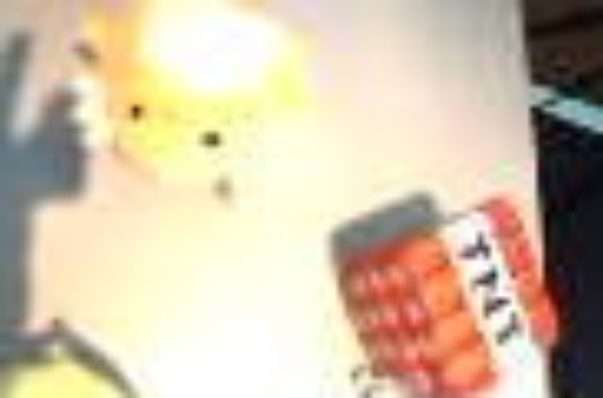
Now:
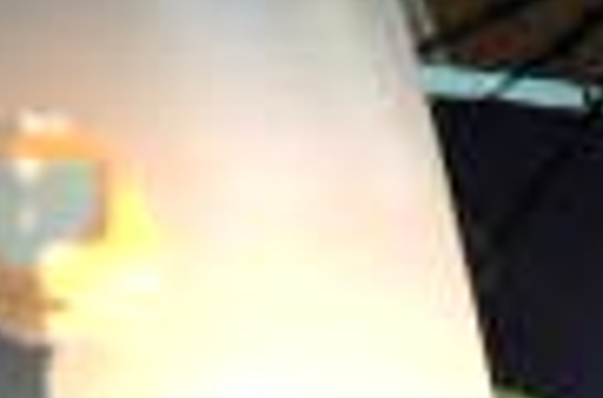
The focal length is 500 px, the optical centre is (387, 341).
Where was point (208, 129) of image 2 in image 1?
[347, 37]
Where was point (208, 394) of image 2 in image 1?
[308, 270]
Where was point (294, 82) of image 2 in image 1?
[424, 21]
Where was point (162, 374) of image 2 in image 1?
[269, 240]
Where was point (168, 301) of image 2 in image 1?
[287, 175]
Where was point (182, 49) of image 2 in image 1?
out of view
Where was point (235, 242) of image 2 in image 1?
[355, 140]
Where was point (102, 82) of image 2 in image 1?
out of view
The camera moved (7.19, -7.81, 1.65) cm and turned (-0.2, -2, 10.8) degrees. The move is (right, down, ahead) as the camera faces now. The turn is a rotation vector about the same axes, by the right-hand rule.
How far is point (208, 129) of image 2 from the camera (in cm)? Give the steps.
In image 1: (347, 37)
Lens distortion: too large to triangulate
Depth: about 35.6 cm
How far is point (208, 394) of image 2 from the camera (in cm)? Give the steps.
In image 1: (308, 270)
Lens distortion: small
Corrected for the turn = (308, 270) rotated by (0.2, 2, -10.8) degrees = (314, 283)
Disparity in y = 283 - 394 = -111 px
Pixels from centre = 283 - 341 = -58 px
Depth = (focal length * move down - pixels from centre * move ahead) / disparity = (500 * (-7.81) - (-58) * 1.65) / (-111) = (-3905 - (-95.7)) / (-111) = -3809.3 / (-111) = 34.3 cm
